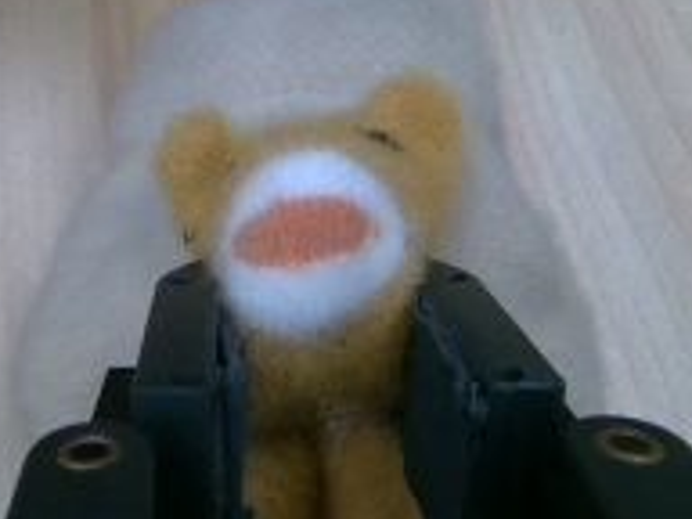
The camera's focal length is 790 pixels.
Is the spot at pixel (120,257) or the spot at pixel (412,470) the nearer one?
The spot at pixel (412,470).
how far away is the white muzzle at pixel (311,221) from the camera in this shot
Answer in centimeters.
7.9cm.
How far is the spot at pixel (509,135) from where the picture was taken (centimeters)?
19.8cm.
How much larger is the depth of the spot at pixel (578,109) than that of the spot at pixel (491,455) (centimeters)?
12.9cm.
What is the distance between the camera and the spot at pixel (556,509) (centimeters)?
7.1cm.
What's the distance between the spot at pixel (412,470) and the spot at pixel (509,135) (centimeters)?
12.6cm.
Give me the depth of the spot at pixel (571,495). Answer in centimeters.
6.8cm.
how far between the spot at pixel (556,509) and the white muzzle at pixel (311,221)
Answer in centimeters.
3.5cm.
